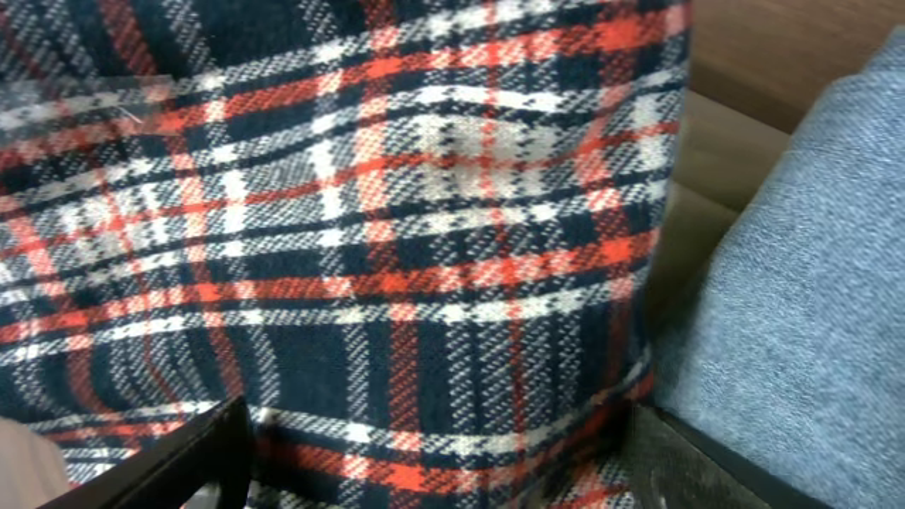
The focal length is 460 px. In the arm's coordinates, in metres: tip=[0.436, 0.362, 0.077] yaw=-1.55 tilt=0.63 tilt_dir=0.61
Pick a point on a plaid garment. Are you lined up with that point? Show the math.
Plaid garment: at (354, 253)
Spot straight below the gripper: (447, 421)
Gap right in the picture ≈ -0.009 m
Gap up in the picture ≈ 0.033 m
Picture right, in the arm's axes = (cos(yaw), sin(yaw)) = (cos(-1.55), sin(-1.55)) = (0.021, -1.000)
Picture up, in the arm's axes = (-sin(yaw), cos(yaw)) = (1.000, 0.021)
Move = gap right × picture right + gap up × picture up = -0.009 × (0.021, -1.000) + 0.033 × (1.000, 0.021) = (0.033, 0.010) m
Target = tip + move = (0.436, 0.362) + (0.033, 0.010) = (0.469, 0.372) m
Distance to move = √(0.033² + 0.010²) = 0.034 m
Lined up (within 0.02 m)? 0.034 ≥ 0.02, so no
